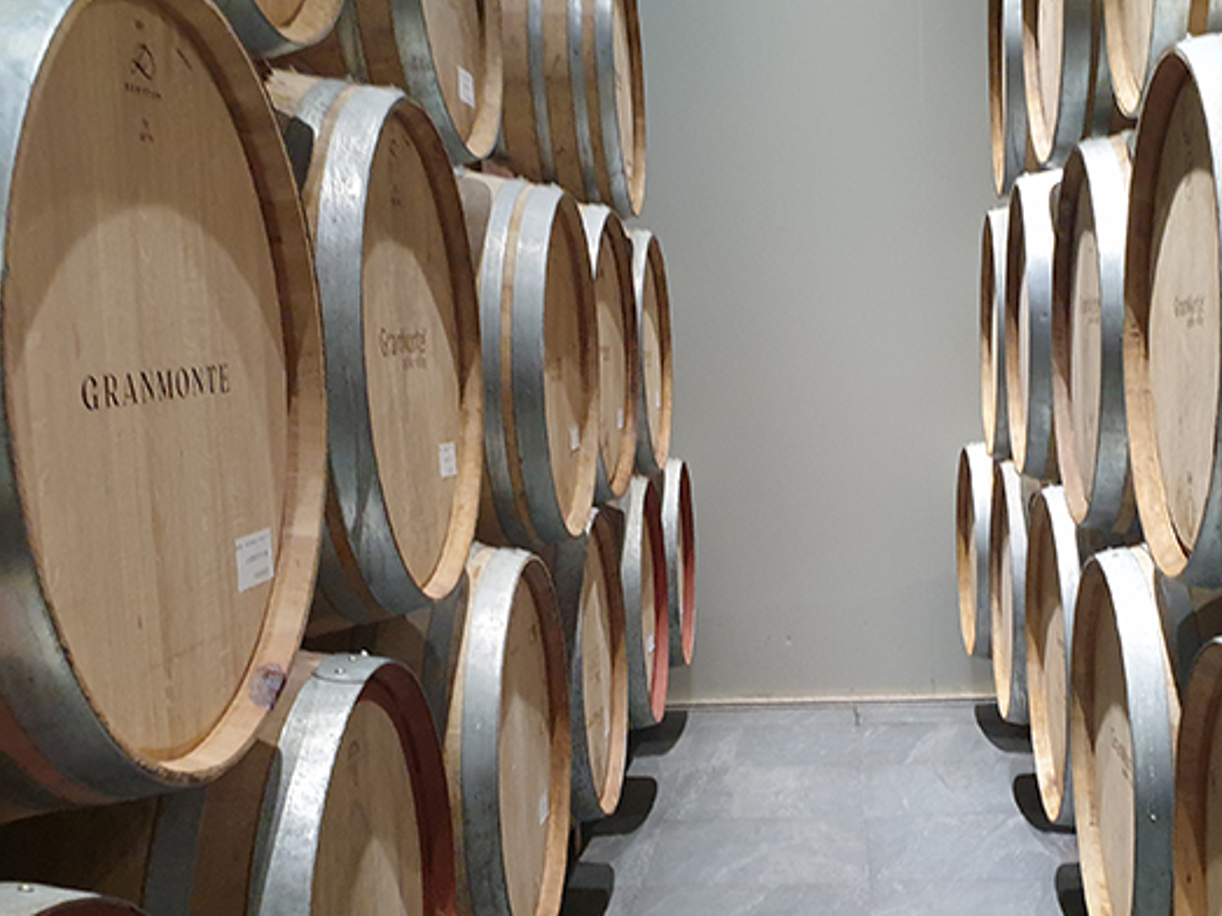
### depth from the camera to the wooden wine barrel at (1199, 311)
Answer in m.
Approximately 1.423 m.

